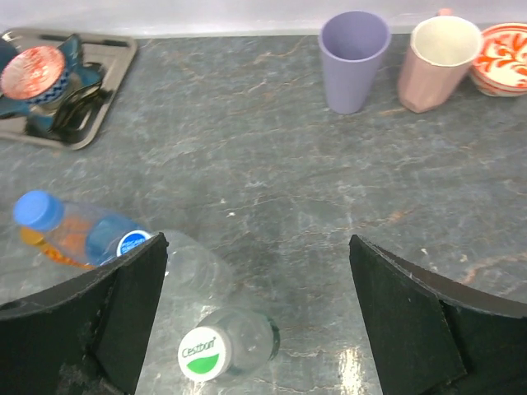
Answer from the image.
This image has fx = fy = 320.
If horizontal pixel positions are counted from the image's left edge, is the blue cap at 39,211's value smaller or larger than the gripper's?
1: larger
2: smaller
2: smaller

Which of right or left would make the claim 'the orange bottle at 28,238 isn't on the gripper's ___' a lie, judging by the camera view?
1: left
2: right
1: left

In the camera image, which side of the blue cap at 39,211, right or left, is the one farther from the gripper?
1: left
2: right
1: left

